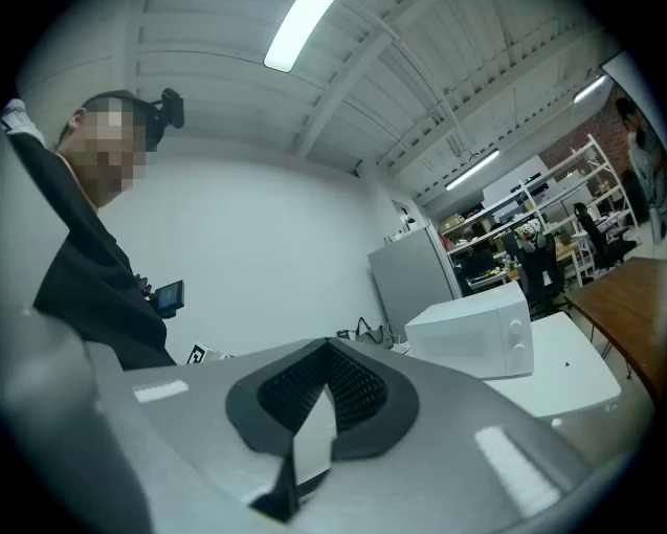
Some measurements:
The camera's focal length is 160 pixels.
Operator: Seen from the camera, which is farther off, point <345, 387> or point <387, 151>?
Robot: Point <387, 151>.
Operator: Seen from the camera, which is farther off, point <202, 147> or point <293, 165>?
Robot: Point <293, 165>.
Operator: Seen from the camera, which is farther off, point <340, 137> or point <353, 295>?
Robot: Point <340, 137>.
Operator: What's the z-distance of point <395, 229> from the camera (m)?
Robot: 1.68 metres.
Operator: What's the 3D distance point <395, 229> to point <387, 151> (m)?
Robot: 1.22 metres.
